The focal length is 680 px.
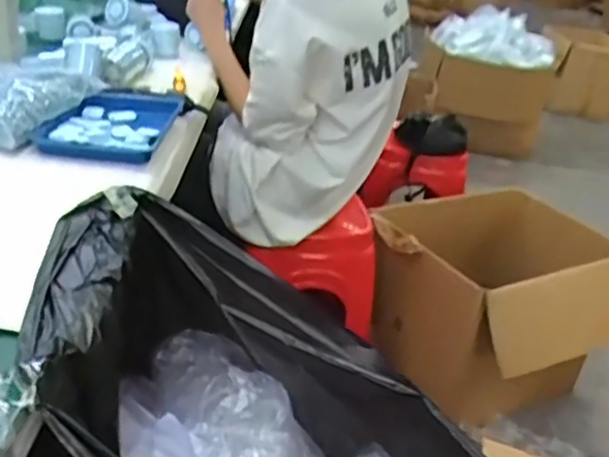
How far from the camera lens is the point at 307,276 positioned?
1386 millimetres

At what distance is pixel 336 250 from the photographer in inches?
53.85

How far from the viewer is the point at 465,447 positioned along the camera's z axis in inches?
28.29

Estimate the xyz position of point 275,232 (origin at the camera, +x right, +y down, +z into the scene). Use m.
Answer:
(-0.055, 0.007, 1.284)

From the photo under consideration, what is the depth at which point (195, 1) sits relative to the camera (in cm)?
145.3

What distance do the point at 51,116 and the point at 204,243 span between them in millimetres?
312

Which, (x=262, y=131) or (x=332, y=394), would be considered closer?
(x=332, y=394)

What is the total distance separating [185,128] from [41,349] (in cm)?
55.5

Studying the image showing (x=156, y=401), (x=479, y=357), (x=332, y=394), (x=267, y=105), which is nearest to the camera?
(x=332, y=394)

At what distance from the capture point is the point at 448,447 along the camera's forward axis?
0.731 m

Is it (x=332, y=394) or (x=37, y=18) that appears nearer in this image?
(x=332, y=394)

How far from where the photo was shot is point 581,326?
144.3cm

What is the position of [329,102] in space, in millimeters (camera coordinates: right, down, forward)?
(44, -223, 1207)

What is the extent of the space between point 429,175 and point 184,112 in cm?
99.8

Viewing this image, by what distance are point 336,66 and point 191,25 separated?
18.68 inches

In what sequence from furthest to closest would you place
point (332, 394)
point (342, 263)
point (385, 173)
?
1. point (385, 173)
2. point (342, 263)
3. point (332, 394)

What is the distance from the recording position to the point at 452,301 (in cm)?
155.6

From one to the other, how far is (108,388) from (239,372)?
0.684 ft

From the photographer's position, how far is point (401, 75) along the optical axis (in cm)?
128.9

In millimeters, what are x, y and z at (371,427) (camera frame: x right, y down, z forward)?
(77, 228, 778)

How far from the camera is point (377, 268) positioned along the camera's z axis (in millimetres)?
1468

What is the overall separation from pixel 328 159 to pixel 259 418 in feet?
2.047

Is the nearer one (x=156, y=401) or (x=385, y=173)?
(x=156, y=401)
